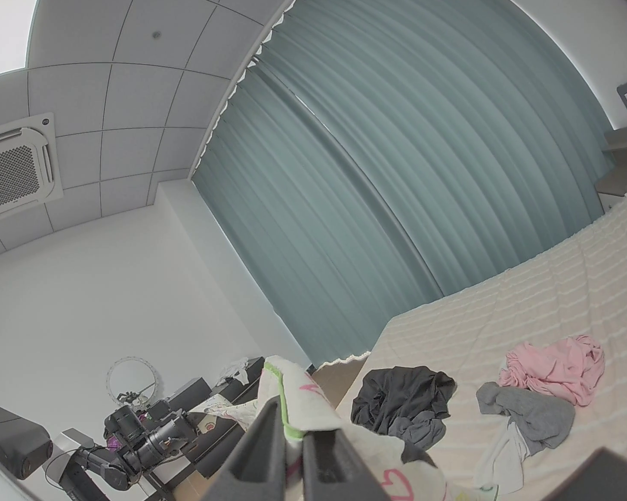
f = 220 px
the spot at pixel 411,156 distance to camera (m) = 1.39
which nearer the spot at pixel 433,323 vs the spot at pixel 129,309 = spot at pixel 433,323
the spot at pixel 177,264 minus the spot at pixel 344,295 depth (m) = 0.36
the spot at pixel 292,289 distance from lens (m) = 2.29
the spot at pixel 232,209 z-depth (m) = 2.42
